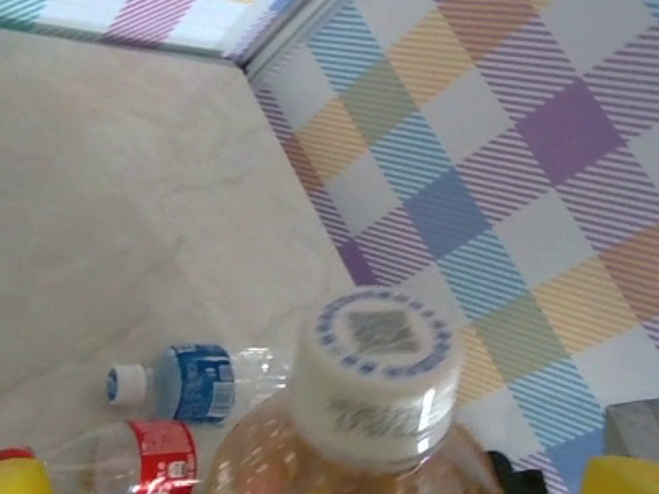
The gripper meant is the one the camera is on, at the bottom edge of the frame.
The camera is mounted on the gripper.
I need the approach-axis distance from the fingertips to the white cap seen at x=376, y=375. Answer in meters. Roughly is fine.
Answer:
Around 0.02 meters
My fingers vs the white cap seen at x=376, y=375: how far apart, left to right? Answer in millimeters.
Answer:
Right 11 millimeters
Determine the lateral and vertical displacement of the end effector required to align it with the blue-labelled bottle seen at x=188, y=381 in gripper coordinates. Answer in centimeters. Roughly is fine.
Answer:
Left 9 centimeters, then down 23 centimeters
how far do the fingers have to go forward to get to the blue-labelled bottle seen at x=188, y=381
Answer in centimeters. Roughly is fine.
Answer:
Around 32 centimeters
